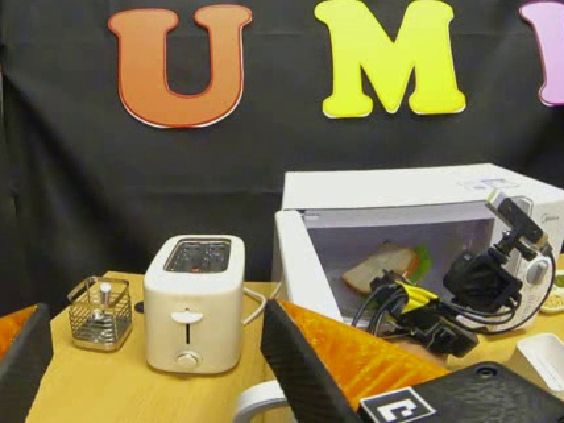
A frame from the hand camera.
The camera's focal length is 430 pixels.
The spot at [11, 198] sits 30 inches from the camera.
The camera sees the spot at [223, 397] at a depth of 19 inches.
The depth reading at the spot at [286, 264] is 14 inches.
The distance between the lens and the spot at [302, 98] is 33 inches.
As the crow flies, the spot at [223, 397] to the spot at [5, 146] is 28 inches.
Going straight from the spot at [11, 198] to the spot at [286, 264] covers 28 inches.
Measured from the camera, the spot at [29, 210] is 32 inches away.
